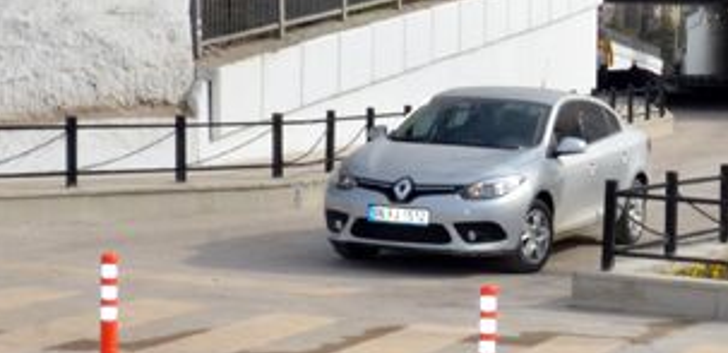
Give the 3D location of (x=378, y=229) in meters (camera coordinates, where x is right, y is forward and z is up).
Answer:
(0.13, 15.67, -0.46)

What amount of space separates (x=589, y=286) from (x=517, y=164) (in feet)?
6.86

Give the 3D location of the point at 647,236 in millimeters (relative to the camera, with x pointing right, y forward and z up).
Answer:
(2895, 18092, -617)

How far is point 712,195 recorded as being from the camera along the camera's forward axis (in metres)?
22.3

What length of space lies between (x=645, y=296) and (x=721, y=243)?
2382 mm

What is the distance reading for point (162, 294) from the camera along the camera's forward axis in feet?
47.0

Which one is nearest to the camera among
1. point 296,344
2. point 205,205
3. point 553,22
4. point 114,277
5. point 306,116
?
point 114,277

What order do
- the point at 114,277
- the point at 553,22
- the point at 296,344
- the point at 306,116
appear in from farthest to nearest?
the point at 553,22
the point at 306,116
the point at 296,344
the point at 114,277

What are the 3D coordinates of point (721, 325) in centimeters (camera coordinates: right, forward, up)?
(273, 1349, -114)

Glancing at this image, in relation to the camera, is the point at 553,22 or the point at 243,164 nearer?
the point at 243,164

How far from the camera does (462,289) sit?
15.2 meters

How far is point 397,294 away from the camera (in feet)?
48.3

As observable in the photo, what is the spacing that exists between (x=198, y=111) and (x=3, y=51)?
3079mm

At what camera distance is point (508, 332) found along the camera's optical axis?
12.8 m

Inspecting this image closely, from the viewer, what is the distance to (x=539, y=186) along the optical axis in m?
16.0

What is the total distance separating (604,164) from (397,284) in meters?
3.16

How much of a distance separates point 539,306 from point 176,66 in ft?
34.9

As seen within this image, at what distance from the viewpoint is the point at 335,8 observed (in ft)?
89.7

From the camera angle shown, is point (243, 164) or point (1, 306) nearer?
point (1, 306)

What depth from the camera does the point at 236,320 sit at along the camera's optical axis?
514 inches

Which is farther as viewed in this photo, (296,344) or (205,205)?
(205,205)

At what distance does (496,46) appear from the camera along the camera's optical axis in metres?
31.2

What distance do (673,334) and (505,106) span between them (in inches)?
184
